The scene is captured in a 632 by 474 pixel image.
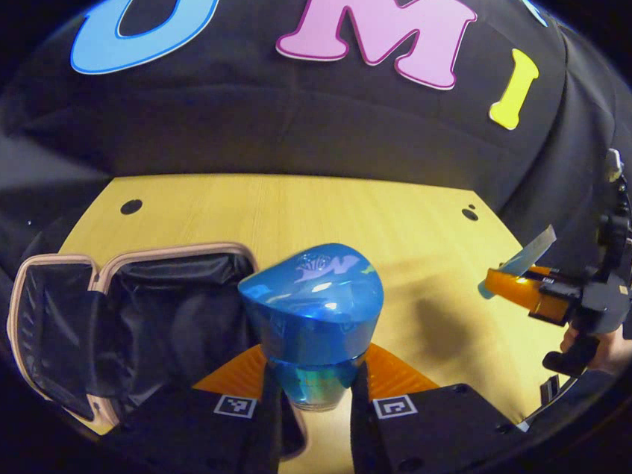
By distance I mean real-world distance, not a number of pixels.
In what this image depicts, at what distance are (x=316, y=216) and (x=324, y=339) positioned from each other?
419 millimetres

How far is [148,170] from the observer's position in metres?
0.447

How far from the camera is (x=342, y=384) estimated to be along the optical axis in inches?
3.72

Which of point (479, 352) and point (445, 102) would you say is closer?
point (479, 352)

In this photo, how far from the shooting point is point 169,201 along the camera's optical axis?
1.483 ft

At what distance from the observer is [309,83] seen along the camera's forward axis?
331mm

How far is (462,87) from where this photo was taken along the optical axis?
1.112 ft

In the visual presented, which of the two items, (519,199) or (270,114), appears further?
(519,199)

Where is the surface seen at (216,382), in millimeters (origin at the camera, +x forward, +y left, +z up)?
(75, 41, -68)

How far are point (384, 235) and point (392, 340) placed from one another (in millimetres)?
243

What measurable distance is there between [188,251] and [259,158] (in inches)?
11.10

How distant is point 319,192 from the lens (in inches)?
21.40

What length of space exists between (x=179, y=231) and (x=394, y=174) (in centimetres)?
51.9

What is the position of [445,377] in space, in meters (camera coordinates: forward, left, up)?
(0.266, -0.192, -0.243)

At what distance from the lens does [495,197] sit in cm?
74.4

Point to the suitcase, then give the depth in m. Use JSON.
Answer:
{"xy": [131, 315], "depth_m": 0.265}

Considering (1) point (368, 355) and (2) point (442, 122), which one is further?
(2) point (442, 122)

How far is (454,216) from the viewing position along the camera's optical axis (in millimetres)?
565
